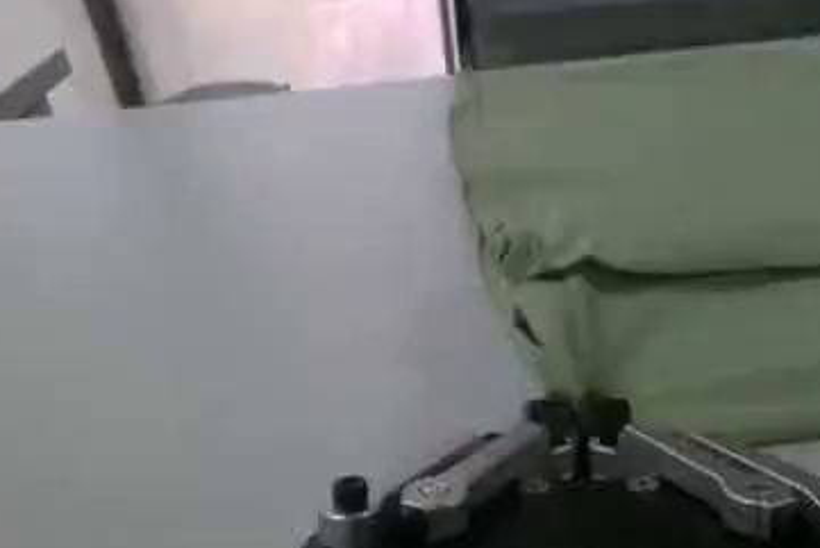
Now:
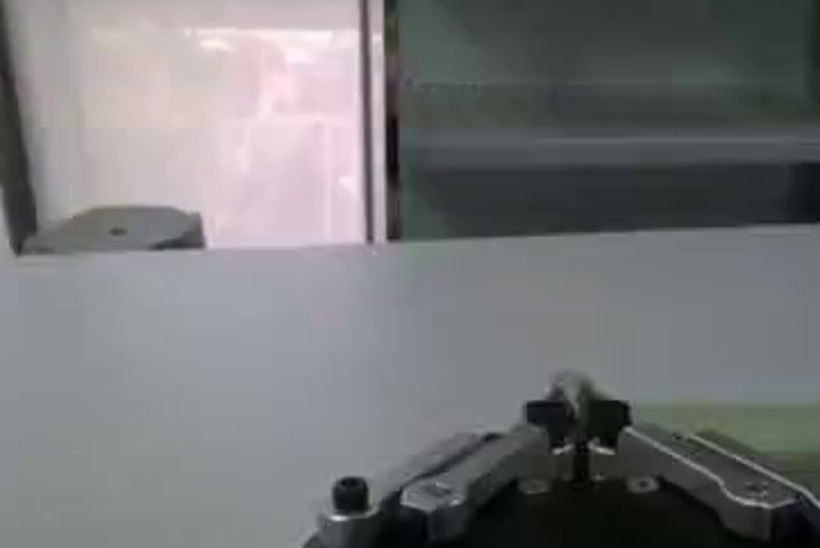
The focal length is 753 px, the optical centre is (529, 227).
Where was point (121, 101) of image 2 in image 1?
out of view
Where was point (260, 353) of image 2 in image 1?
[311, 183]
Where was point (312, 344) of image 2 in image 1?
[362, 172]
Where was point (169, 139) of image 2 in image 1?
[252, 14]
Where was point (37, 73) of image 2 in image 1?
out of view
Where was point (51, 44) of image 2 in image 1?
out of view
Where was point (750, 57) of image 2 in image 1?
out of view
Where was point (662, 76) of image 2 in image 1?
out of view
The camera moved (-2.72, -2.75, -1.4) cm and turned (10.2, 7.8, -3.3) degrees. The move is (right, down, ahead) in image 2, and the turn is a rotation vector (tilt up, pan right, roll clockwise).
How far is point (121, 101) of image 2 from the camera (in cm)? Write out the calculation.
Same point in image 1: out of view, so can't triangulate
Depth by eye ~ 147.7 cm
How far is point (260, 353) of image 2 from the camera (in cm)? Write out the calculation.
Same point in image 1: (311, 183)
Lens distortion: small
Corrected for the turn = (311, 183) rotated by (-10.2, -7.8, 3.3) degrees = (192, 303)
Disparity in x = 192 - 260 = -68 px
Pixels from centre = 192 - 529 = -337 px
Depth = (focal length * move right - pixels from centre * move ahead) / disparity = (753 * (-2.72) - (-337) * (-1.4)) / (-68) = (-2048.16 - 471.8) / (-68) = -2519.96 / (-68) = 37.1 cm
